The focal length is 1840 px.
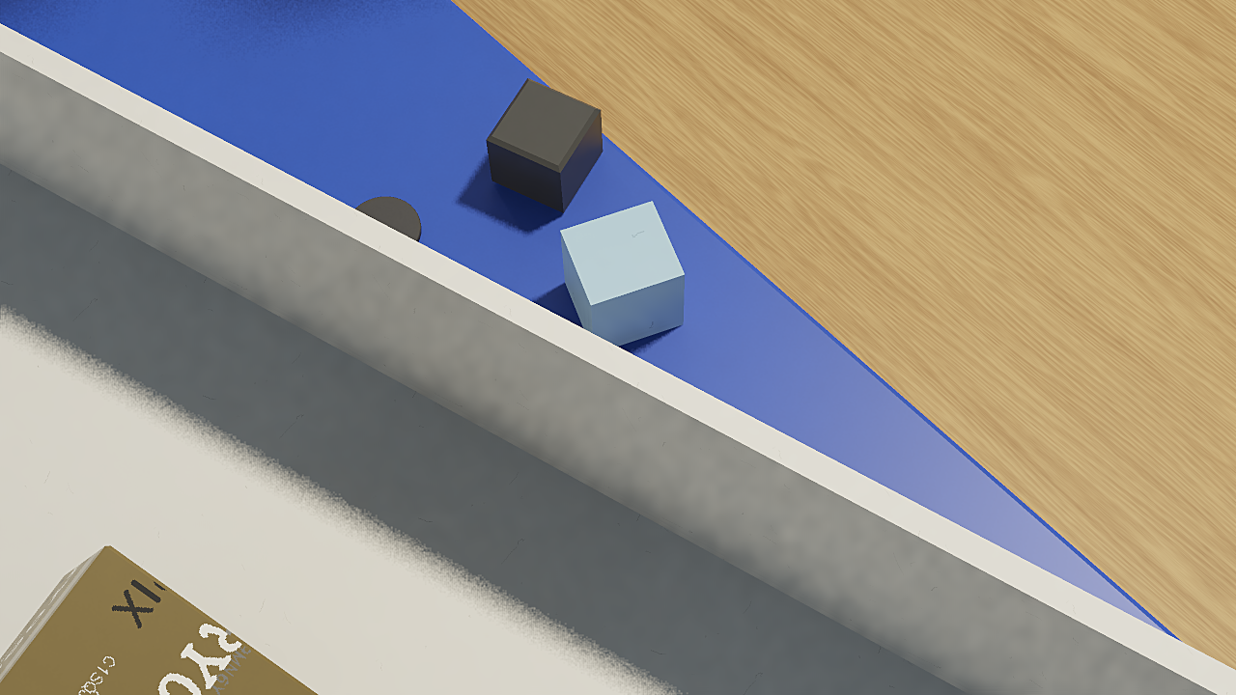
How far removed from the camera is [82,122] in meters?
0.447

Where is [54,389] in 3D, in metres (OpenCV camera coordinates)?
(-0.146, 0.011, 0.477)

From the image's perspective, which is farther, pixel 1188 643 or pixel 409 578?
pixel 1188 643

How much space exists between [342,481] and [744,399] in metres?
0.105

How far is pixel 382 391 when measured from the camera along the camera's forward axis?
1.560 ft

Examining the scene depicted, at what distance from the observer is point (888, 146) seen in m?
1.629

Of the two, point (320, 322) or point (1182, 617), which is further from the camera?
point (1182, 617)

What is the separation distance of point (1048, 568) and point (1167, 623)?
1.032 m

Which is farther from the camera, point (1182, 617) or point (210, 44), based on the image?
point (1182, 617)

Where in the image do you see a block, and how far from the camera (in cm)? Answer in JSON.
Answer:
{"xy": [624, 275], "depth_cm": 46.5}

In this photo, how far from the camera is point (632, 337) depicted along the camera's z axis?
0.484m

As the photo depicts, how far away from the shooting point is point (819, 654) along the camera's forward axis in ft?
1.447

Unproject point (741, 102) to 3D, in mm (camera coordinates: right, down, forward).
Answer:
(111, -220, 1653)

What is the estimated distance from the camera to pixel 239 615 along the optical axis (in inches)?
17.65

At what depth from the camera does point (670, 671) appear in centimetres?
44.0

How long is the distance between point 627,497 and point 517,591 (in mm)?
35

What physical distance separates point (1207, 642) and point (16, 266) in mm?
1136

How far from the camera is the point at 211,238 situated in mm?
465
